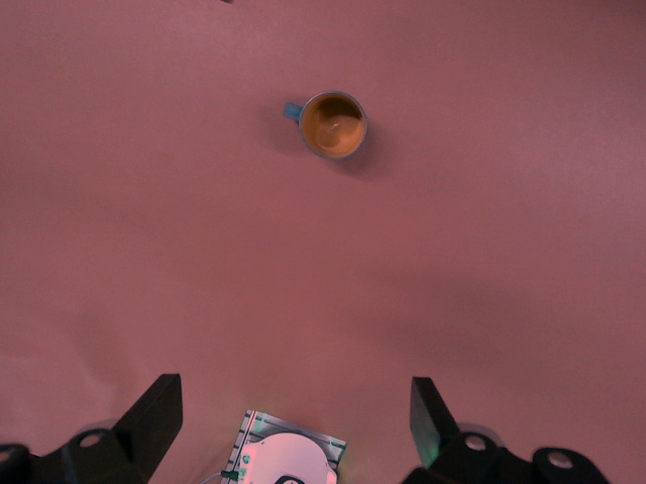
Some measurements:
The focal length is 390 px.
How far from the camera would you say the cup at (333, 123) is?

Estimated at 56.5 cm.

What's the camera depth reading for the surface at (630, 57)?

Around 51.6 cm.

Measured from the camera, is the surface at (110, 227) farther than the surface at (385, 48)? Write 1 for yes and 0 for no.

1

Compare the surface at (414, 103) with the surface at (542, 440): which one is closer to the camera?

Pretty sure it's the surface at (414, 103).

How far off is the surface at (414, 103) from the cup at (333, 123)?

The distance is about 11.7 cm.

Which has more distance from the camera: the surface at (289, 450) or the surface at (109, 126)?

The surface at (289, 450) is the farther one.

